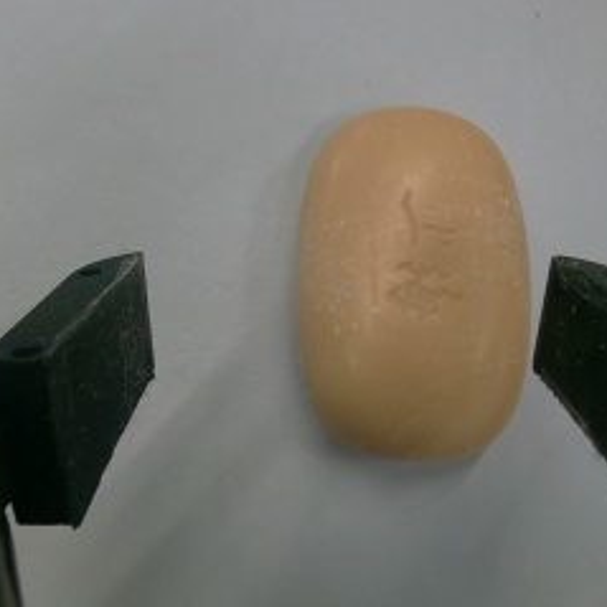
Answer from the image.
1. Give the true size of the soap bar at pixel column 412, row 285 along its longest axis.
0.089 m
2. Do you know how wide the soap bar at pixel column 412, row 285 is?
0.057 m
3. Depth to the soap bar at pixel column 412, row 285, please.
0.128 m
